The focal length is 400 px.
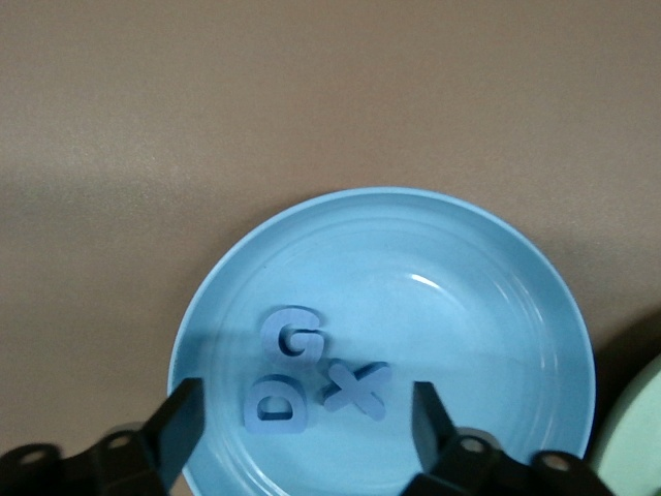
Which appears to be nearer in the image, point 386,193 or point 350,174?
point 386,193

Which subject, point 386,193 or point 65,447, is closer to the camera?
point 386,193

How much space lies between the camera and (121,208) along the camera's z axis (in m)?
0.20

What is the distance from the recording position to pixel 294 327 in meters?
0.20

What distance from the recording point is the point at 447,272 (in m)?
0.20

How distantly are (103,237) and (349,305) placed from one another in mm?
128

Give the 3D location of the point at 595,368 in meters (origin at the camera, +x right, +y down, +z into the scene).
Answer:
(0.139, 0.062, 0.211)

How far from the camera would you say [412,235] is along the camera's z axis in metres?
0.19

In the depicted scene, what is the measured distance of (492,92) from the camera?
0.20m

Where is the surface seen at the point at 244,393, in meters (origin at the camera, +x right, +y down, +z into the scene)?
(-0.045, 0.071, 0.203)

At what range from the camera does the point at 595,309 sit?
20.8cm

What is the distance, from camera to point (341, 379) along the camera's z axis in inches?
7.75

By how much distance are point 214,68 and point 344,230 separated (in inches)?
3.98

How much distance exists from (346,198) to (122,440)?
0.12 meters

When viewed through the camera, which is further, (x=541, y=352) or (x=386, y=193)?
(x=541, y=352)

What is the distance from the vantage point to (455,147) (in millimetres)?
198

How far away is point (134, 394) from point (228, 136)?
0.14 m

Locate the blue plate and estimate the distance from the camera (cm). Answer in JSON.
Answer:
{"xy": [485, 342], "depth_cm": 20.2}
